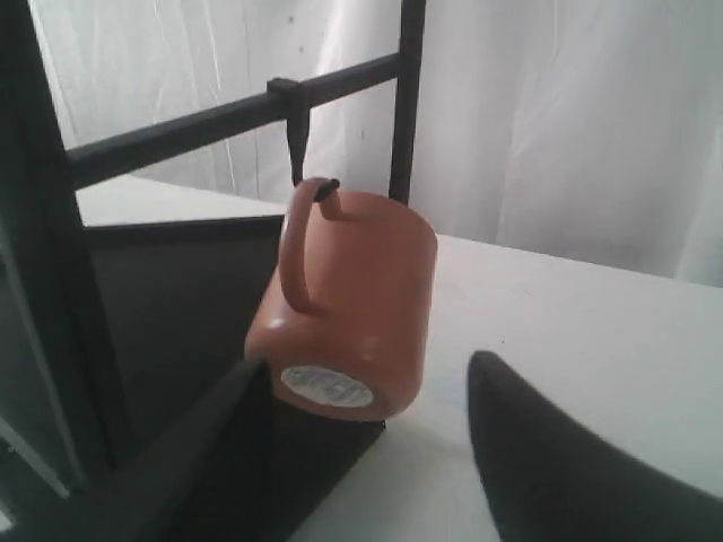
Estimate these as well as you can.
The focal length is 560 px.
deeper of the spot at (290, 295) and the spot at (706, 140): The spot at (706, 140)
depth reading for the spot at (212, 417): 8.7 centimeters
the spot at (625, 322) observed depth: 66.1 centimeters
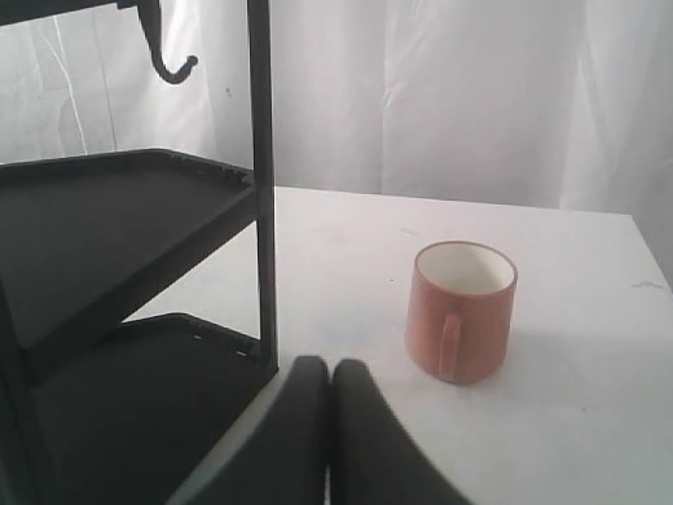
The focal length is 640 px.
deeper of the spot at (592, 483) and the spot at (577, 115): The spot at (577, 115)
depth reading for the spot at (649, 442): 48.4 centimeters
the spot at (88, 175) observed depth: 45.7 centimeters
